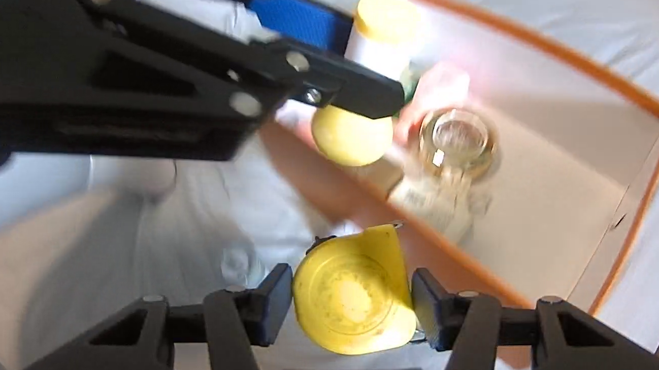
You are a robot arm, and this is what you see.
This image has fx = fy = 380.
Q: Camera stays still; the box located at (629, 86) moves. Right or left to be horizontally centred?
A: left
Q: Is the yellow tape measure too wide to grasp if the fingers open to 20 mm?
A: yes
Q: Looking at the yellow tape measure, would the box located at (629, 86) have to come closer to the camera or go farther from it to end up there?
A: closer
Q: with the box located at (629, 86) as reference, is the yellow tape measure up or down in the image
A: down
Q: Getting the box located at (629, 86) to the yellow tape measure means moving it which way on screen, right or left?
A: left
